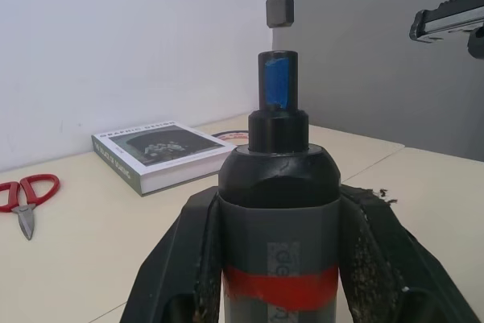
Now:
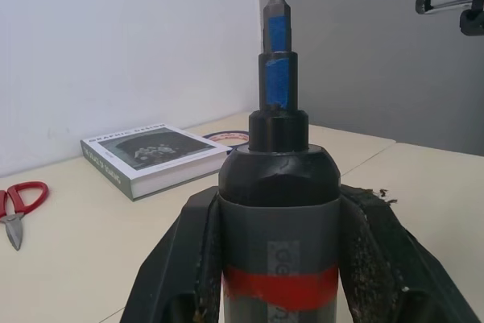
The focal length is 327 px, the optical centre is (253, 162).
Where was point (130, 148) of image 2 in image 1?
[140, 144]
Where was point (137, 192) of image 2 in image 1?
[146, 187]
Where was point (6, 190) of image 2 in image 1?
[18, 181]
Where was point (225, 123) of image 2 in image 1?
[234, 123]
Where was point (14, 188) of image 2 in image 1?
[26, 180]
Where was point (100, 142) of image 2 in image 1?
[110, 138]
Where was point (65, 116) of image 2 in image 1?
[78, 111]
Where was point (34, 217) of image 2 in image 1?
[45, 209]
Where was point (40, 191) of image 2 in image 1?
[52, 183]
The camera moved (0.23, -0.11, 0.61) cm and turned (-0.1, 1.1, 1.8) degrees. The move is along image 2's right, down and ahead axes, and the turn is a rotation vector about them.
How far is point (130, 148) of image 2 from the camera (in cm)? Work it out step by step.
Match in image 1: (140, 144)
Lens distortion: small
Without the rotation = (140, 144) rotated by (0.1, -1.1, -1.8) degrees = (132, 147)
Disparity in x = 132 - 130 = 2 px, too small to triangulate
Depth ≈ 57.6 cm
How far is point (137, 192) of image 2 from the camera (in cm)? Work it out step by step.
Match in image 1: (146, 187)
Lens distortion: small
Without the rotation = (146, 187) rotated by (0.1, -1.1, -1.8) degrees = (140, 190)
Disparity in x = 140 - 137 = 3 px, too small to triangulate
Depth ≈ 46.3 cm
